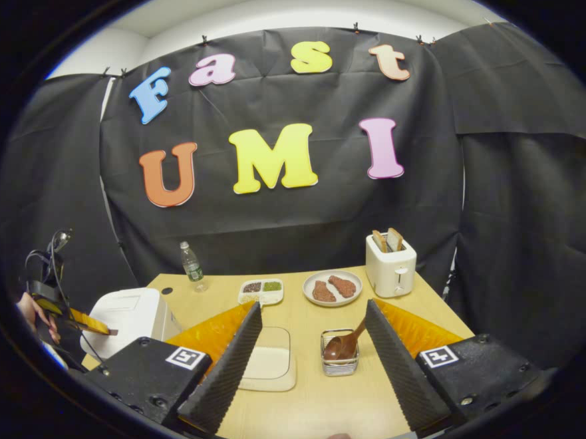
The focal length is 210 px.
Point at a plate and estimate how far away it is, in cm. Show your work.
Position in the image: (322, 275)
Endpoints: (302, 288), (362, 288)
Apparent size = 362 - 302 = 60 px
Real size ≈ 20.4 cm
Distance from the camera = focal length · real size / apparent size = 210 · 20.4 / 60 = 71.4 cm
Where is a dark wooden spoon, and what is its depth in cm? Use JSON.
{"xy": [340, 350], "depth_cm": 34.9}
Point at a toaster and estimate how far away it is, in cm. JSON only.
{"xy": [390, 267], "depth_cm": 57.7}
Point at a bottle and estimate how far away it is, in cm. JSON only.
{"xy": [189, 259], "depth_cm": 68.2}
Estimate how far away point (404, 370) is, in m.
0.065
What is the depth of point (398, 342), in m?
0.083
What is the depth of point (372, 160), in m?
0.881
